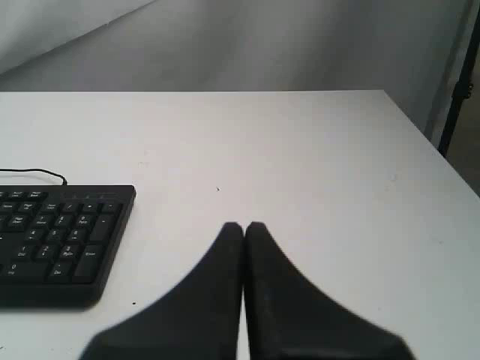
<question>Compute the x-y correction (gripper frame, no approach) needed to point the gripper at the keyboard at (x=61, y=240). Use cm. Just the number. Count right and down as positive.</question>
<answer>-15.7, 10.4</answer>
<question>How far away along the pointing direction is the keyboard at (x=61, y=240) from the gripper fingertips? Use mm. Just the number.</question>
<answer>186</answer>
